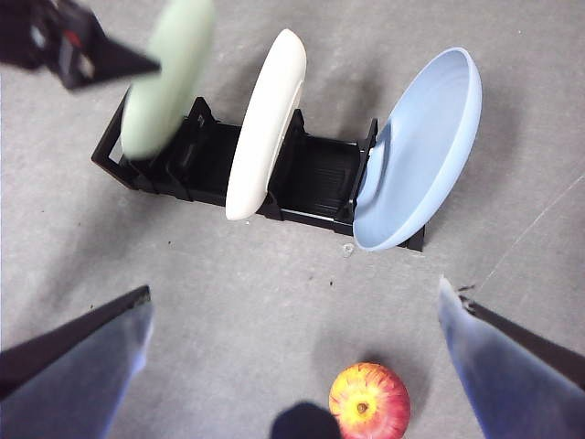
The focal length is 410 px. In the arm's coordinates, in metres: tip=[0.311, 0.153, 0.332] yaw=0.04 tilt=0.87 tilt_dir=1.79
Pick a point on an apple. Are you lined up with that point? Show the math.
Apple: pixel (368, 395)
Spot straight below the gripper: (359, 382)
Error right in the picture ≈ 0.008 m
Error up in the picture ≈ -0.010 m
Picture right, in the arm's axes = (cos(yaw), sin(yaw)) = (cos(0.04), sin(0.04)) = (0.999, 0.040)
Picture up, in the arm's axes = (-sin(yaw), cos(yaw)) = (-0.040, 0.999)
Move = error right · picture right + error up · picture up = 0.008 · (0.999, 0.040) + (-0.010) · (-0.040, 0.999) = (0.008, -0.010) m
New position = tip + move = (0.311, 0.153) + (0.008, -0.010) = (0.319, 0.143) m
Distance to move = √(0.008² + (-0.010)²) = 0.013 m
Lined up (within 0.02 m)? 0.013 < 0.02, so yes
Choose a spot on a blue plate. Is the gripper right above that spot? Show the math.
Blue plate: pixel (421, 151)
Spot straight below the gripper: (359, 382)
Error right in the picture ≈ 0.076 m
Error up in the picture ≈ 0.209 m
Picture right, in the arm's axes = (cos(yaw), sin(yaw)) = (cos(0.04), sin(0.04)) = (0.999, 0.040)
Picture up, in the arm's axes = (-sin(yaw), cos(yaw)) = (-0.040, 0.999)
Move = error right · picture right + error up · picture up = 0.076 · (0.999, 0.040) + 0.209 · (-0.040, 0.999) = (0.068, 0.212) m
New position = tip + move = (0.311, 0.153) + (0.068, 0.212) = (0.379, 0.365) m
Distance to move = √(0.068² + 0.212²) = 0.223 m
Lined up (within 0.02 m)? 0.223 ≥ 0.02, so no
